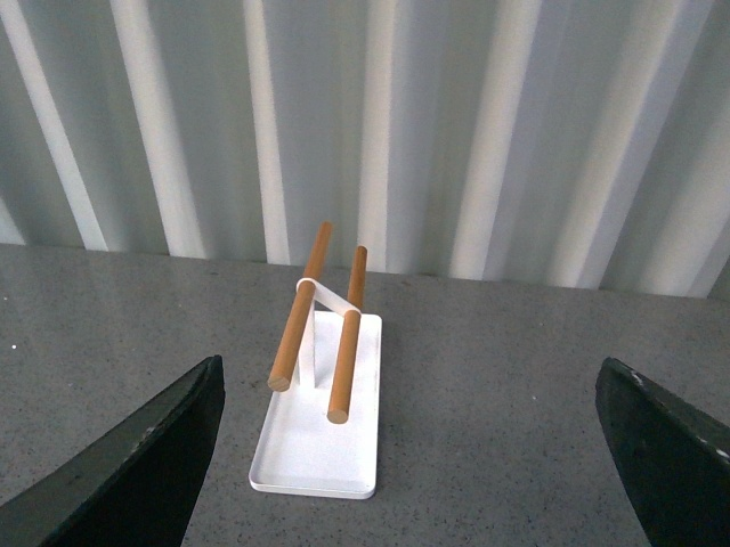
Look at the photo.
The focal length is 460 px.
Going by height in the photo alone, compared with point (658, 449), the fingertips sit higher.
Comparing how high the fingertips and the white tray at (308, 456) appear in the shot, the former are higher.
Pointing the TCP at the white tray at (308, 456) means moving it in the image down.
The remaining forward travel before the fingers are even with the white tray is 19.1 cm.
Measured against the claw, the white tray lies left.
